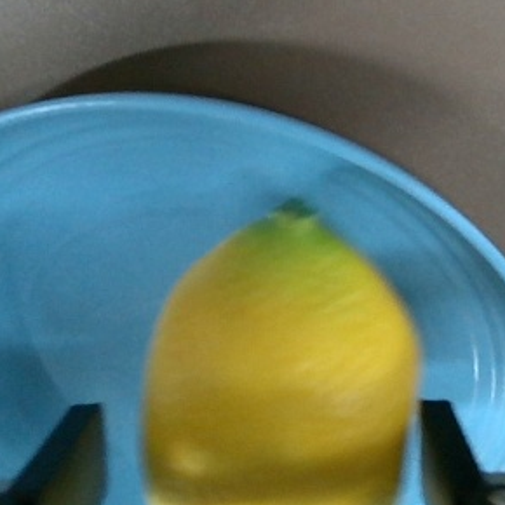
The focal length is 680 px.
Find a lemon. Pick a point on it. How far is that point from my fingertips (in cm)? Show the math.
Where the fingertips would meet: pixel (262, 422), depth ≈ 16.4 cm
Lemon: pixel (282, 397), depth ≈ 13.6 cm
Ahead = object depth - fingertip depth = 13.6 - 16.4 = -2.8 cm
Right of the fingertips ≈ 0.6 cm
Down from the fingertips ≈ -1.5 cm
Straight-line distance = sqrt(ahead^2 + right^2 + down^2) = sqrt((-2.8)^2 + 0.6^2 + (-1.5)^2) = 3.2 cm
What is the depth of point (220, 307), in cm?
14.3
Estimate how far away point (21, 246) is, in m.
0.19
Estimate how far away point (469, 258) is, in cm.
17.0
